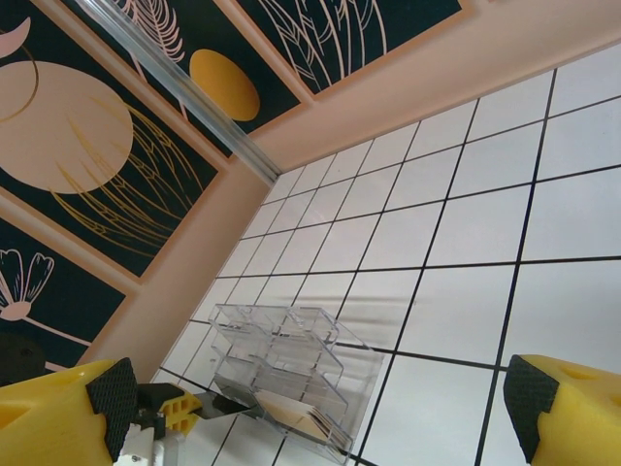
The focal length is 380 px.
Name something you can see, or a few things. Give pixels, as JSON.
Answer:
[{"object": "clear plastic box", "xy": [291, 364]}]

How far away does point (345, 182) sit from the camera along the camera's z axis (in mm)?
675

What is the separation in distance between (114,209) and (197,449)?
1.627 ft

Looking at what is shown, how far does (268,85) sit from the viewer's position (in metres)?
0.774

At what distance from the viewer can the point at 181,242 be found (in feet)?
2.735

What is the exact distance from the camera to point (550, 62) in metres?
0.492

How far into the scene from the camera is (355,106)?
71.8 centimetres

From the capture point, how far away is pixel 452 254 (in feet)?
1.318

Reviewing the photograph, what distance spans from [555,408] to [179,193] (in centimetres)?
85.3

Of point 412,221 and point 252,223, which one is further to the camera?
point 252,223

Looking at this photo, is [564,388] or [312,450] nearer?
[564,388]

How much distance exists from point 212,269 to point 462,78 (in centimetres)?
61.8

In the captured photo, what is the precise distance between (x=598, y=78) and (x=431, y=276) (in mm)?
288

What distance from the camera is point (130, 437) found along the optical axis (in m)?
0.282

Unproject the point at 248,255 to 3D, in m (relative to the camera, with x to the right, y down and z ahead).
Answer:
(-0.121, 0.037, 0.757)

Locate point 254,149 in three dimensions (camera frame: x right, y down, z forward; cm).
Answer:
(-13.8, -21.8, 95.1)

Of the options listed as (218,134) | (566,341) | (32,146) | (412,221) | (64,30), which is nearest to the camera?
(566,341)

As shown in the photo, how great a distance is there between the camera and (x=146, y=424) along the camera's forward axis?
0.294 m
